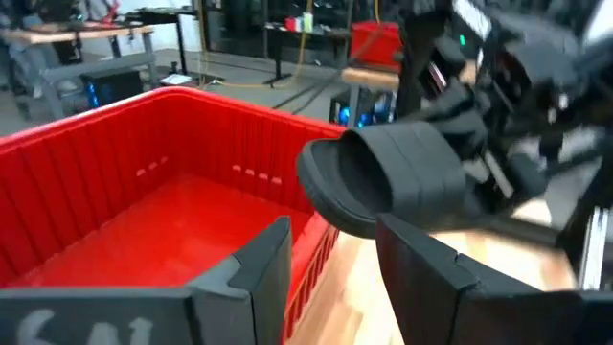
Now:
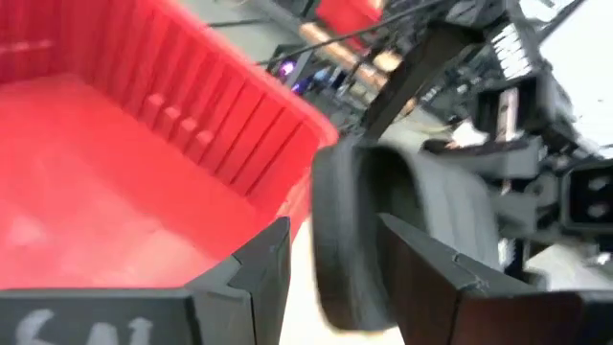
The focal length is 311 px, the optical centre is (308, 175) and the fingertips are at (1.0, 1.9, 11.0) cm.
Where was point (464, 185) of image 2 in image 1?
[409, 130]
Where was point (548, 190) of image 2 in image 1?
[485, 101]
